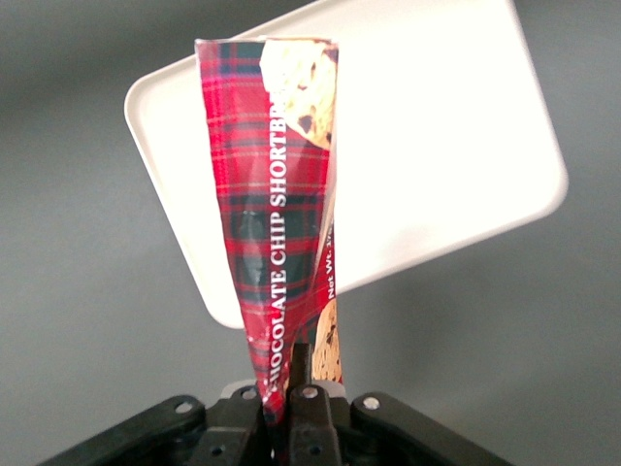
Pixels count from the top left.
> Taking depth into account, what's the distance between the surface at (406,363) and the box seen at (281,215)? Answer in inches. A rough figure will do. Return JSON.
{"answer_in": 15}
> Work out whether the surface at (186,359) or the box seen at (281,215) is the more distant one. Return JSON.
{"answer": "surface at (186,359)"}
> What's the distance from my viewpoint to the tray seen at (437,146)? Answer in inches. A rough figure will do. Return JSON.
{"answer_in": 15}
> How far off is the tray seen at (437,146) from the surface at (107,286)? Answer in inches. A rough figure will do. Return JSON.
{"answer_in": 15}
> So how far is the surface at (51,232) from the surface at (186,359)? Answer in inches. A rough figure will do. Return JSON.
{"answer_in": 8}
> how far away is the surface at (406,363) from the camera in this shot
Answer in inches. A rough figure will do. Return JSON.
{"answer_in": 16}
